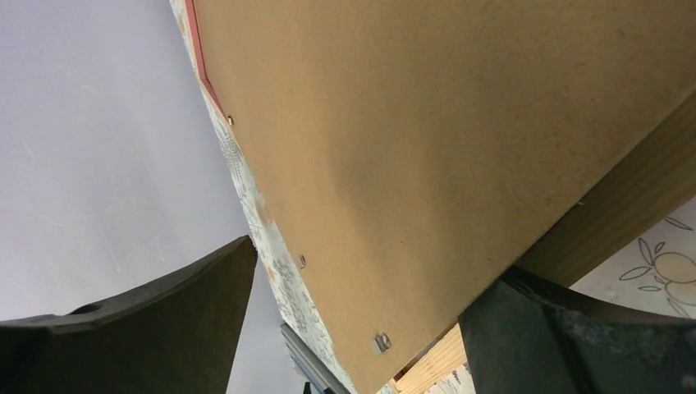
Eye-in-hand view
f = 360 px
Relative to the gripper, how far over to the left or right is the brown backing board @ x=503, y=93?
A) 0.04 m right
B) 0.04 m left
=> A
